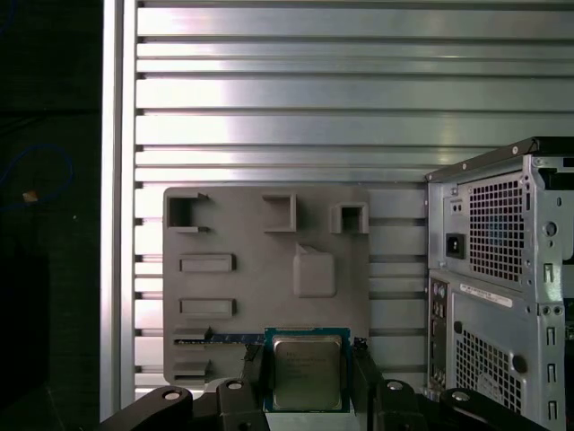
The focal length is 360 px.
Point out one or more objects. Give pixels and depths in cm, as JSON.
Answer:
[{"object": "cpu", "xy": [306, 384], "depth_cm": 14.3}, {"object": "grey fixture plate", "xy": [260, 260], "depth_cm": 37.6}]

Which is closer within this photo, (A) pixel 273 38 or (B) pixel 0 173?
(A) pixel 273 38

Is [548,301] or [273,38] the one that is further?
[273,38]

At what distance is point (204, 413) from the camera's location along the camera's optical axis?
10.0cm

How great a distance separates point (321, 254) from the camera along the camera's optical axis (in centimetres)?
23.9

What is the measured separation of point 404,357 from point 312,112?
0.285m

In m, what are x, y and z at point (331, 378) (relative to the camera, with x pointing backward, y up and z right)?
(-0.142, -0.064, 0.018)

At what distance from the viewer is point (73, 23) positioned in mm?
1231

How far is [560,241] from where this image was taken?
0.701 ft

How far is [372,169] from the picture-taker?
38.7cm

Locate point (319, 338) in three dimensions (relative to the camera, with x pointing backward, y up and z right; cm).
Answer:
(-14.6, -4.9, 1.3)

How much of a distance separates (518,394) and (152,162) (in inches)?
14.98

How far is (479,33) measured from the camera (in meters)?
0.388

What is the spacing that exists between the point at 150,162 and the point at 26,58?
48.99 inches

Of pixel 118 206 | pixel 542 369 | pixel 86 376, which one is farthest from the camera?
pixel 86 376

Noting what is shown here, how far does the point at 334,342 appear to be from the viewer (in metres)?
0.145

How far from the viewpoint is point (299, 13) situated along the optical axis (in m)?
0.387

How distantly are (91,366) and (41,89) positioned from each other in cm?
98.1
